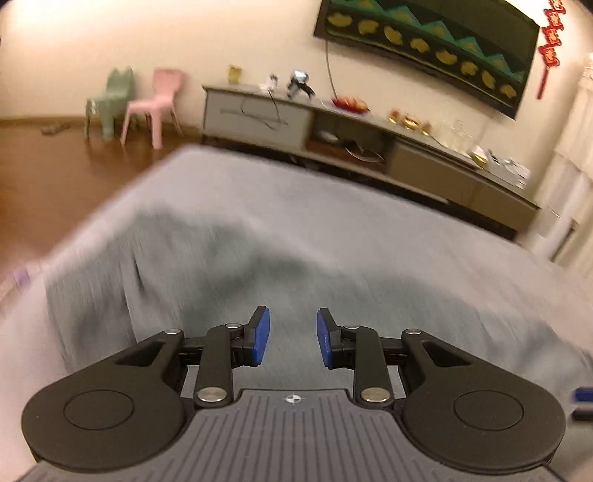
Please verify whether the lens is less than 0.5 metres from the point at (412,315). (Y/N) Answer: Y
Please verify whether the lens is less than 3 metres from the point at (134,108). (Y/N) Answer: Y
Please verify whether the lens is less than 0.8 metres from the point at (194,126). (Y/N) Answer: N
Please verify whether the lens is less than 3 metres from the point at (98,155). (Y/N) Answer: Y
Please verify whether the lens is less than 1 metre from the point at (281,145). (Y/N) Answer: N
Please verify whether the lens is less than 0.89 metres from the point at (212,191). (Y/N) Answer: Y
